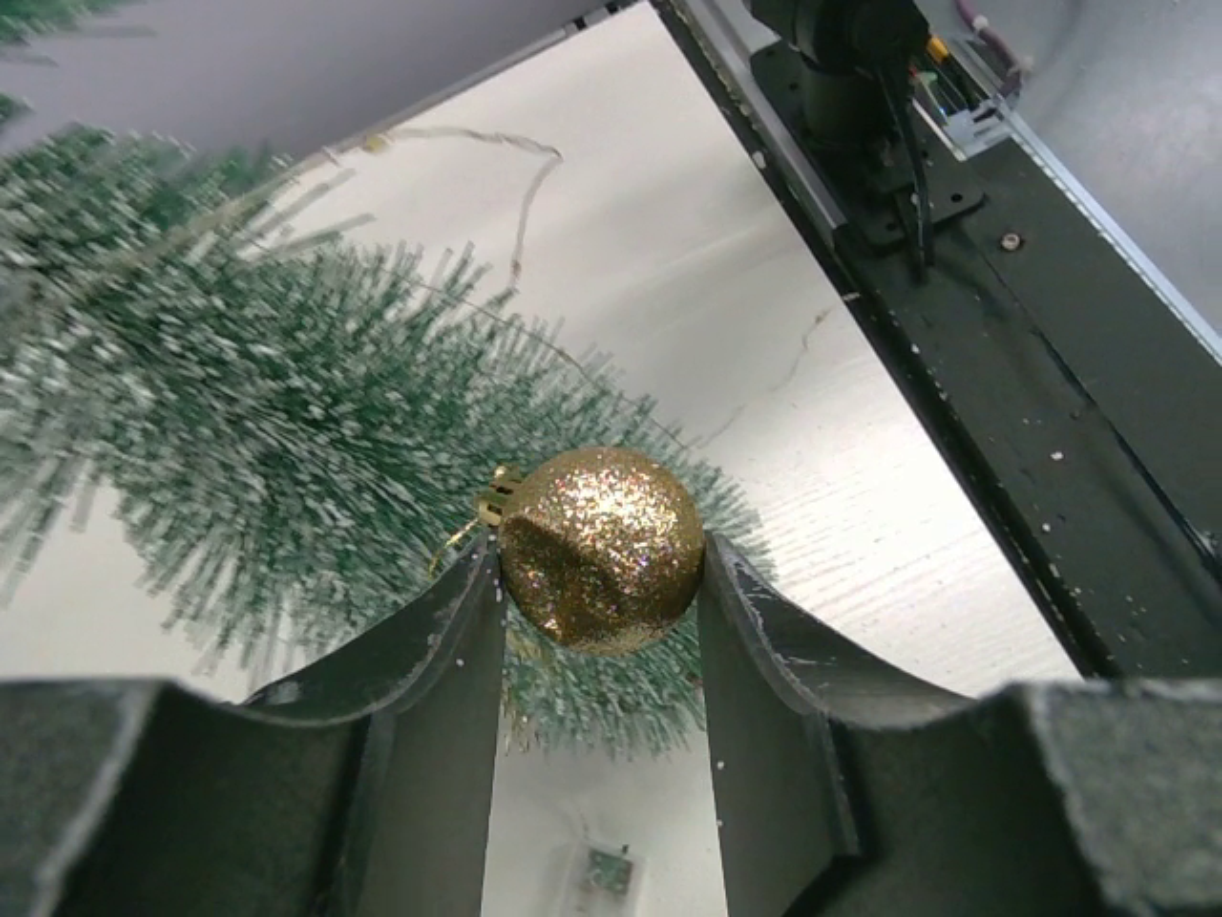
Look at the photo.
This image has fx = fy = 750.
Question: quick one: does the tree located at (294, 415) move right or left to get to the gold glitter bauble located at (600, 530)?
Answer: right

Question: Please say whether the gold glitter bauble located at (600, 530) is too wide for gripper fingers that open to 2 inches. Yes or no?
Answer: no

